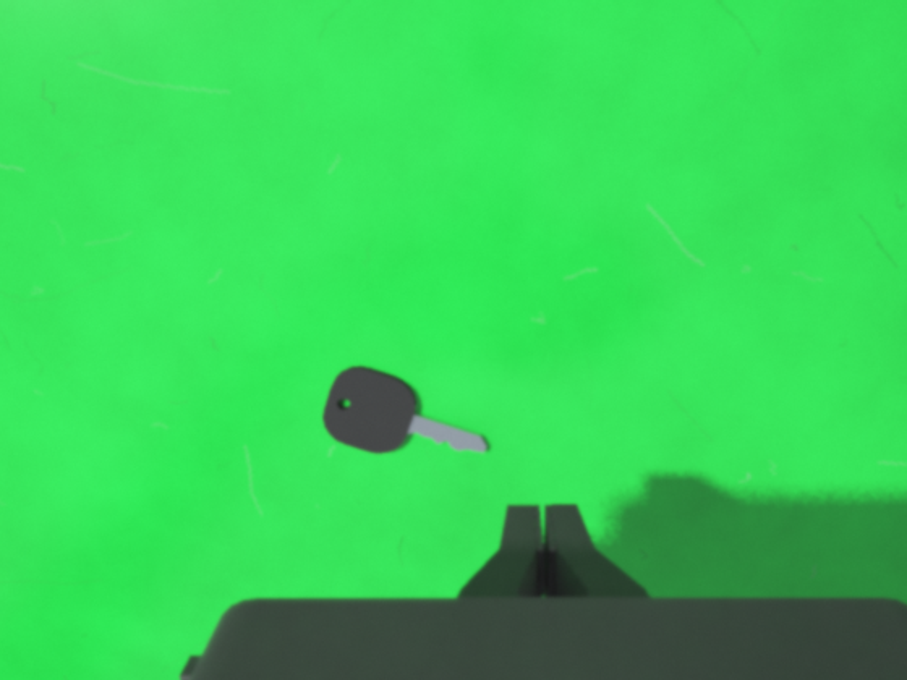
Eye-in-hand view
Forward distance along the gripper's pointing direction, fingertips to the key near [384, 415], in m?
0.065 metres more.
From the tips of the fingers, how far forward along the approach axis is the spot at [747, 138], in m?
I'd say 0.068 metres.
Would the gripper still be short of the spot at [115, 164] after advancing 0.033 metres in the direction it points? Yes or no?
yes
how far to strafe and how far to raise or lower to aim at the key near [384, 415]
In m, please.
I'd say 0.046 metres left and 0.003 metres up.
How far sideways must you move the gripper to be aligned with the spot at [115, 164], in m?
Looks like 0.118 metres left.
